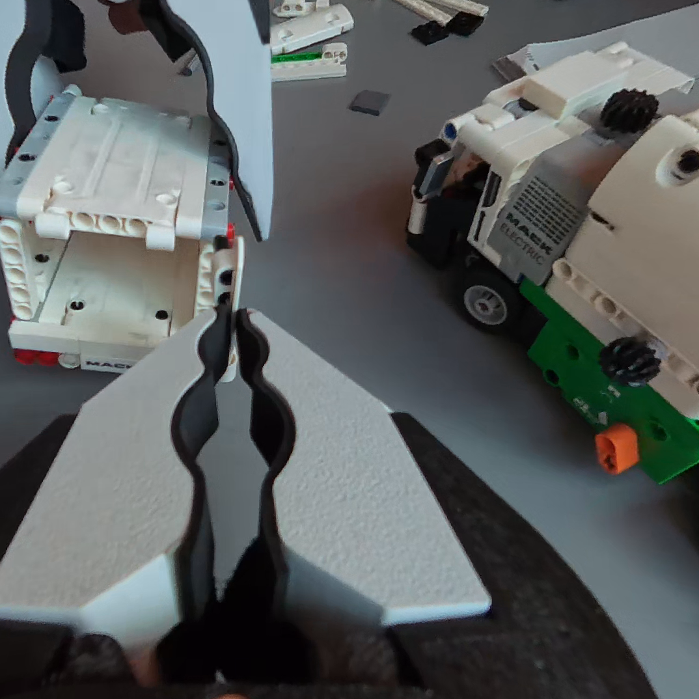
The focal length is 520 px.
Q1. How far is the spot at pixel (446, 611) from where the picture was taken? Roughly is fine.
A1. Looks like 7 cm.

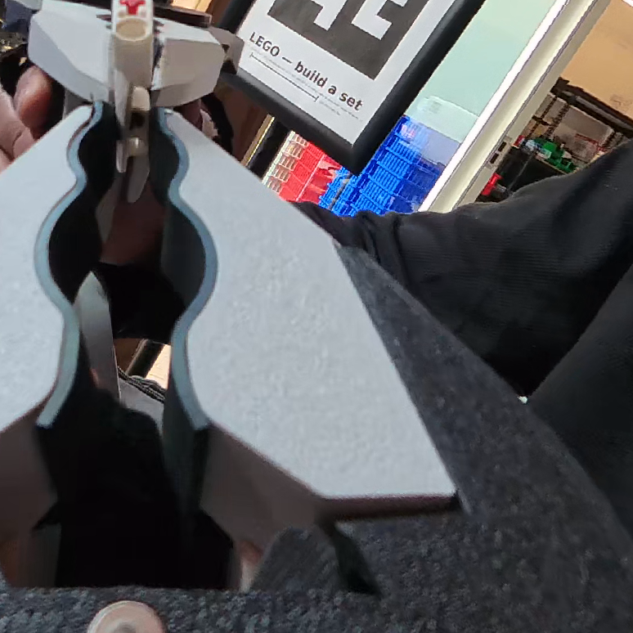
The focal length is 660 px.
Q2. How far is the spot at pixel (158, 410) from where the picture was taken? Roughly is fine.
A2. Looks like 30 cm.

